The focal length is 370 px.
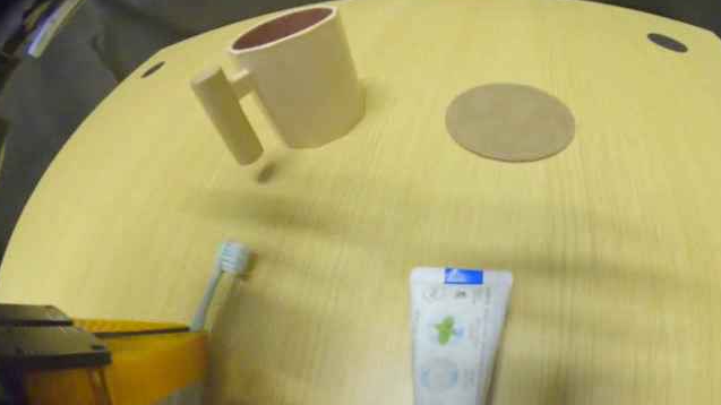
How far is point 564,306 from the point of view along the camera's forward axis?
0.152 m

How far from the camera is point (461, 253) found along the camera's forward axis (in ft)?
0.616

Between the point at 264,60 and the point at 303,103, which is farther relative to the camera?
the point at 303,103

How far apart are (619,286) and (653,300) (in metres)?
0.022

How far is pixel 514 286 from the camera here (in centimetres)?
16.7

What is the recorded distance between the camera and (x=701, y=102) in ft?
0.704

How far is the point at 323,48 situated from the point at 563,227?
7.72 inches

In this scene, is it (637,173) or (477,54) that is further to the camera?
(477,54)

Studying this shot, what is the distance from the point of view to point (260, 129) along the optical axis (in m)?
0.319

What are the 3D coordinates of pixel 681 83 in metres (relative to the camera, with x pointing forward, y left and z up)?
(0.237, -0.294, 0.157)

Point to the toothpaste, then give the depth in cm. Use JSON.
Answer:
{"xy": [452, 377], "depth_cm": 13.2}

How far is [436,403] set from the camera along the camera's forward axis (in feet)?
0.416

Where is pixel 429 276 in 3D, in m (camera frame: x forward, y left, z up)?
(0.168, -0.032, -0.040)

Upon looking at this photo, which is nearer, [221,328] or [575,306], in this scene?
[575,306]

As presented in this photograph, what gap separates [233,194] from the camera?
0.897 ft

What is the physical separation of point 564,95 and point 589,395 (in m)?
0.250

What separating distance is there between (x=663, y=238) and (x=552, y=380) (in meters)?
0.117

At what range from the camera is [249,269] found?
22.3cm
